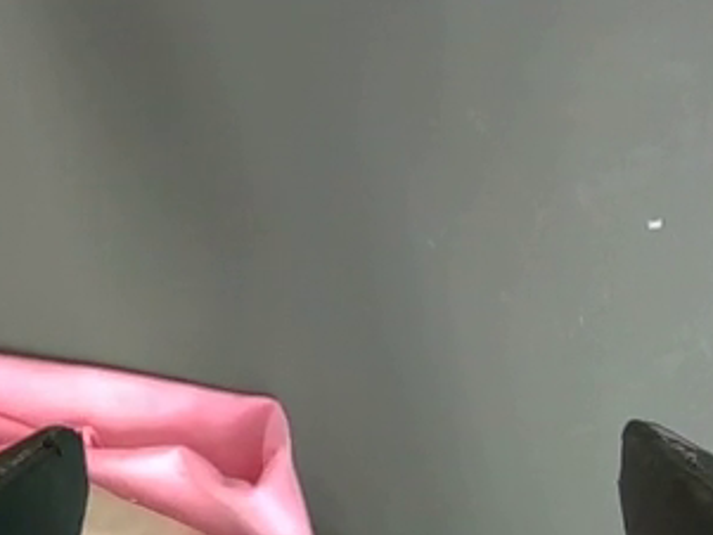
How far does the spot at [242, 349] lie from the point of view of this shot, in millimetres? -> Around 304mm.
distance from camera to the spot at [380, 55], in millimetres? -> I'd say 272mm.
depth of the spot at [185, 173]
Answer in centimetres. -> Depth: 28.6cm.
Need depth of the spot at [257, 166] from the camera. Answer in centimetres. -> Close to 28.4cm.
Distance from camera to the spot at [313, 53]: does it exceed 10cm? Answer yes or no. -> Yes
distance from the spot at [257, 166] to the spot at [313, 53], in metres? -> 0.038m or so.
